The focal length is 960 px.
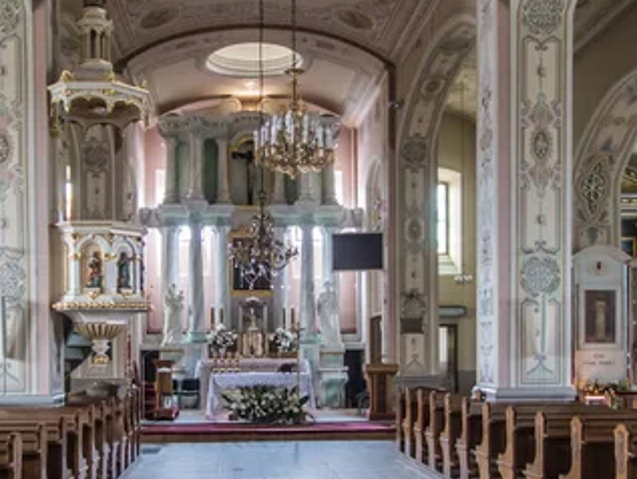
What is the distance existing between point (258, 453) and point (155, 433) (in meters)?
2.55

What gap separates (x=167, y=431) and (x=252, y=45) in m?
8.17

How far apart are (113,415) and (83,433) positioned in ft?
5.77

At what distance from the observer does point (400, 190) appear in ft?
51.3

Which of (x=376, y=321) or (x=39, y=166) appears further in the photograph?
(x=376, y=321)

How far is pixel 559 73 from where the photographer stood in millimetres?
9088

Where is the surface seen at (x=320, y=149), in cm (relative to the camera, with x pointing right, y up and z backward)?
(2, 101, -1092)

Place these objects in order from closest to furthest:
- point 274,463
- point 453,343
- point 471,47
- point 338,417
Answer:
point 274,463
point 471,47
point 338,417
point 453,343

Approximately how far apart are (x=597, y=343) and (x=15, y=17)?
9282 millimetres

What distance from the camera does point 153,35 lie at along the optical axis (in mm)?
15371

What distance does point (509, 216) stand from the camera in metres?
8.85

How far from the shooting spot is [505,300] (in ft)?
28.8

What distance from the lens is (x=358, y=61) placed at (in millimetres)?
16453

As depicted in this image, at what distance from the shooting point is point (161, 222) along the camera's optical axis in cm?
2005

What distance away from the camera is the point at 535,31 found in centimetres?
908

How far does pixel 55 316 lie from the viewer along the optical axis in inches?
340

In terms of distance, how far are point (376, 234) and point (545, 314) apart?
795cm

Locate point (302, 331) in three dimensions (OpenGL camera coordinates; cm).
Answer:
(-33, -185, -1945)

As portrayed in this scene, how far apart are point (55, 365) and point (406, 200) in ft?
26.9

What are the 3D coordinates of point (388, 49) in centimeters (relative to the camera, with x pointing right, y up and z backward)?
(113, 307, -1566)

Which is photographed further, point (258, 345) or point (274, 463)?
point (258, 345)

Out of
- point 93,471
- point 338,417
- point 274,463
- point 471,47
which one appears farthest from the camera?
point 338,417

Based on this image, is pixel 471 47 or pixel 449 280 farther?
pixel 449 280
